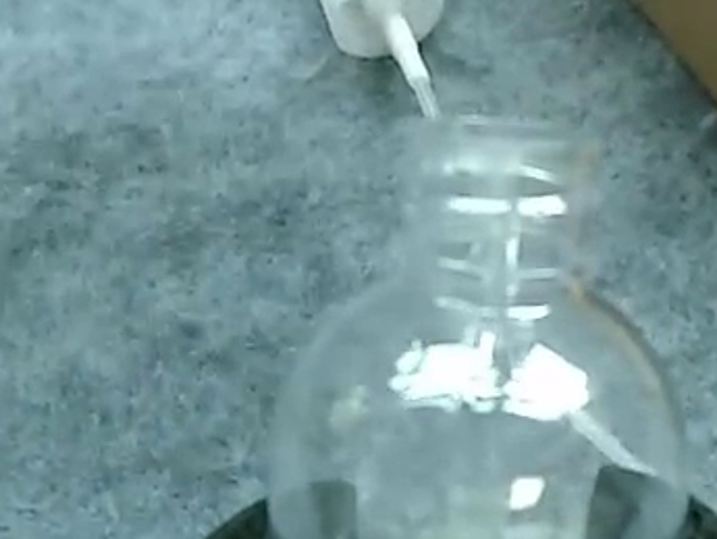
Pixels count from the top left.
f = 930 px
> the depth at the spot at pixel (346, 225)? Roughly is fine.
About 186 mm
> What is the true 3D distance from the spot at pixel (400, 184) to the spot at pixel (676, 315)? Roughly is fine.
About 59 mm
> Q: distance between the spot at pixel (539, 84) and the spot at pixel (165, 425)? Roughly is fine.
About 98 mm
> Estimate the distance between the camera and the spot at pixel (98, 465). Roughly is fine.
About 179 mm
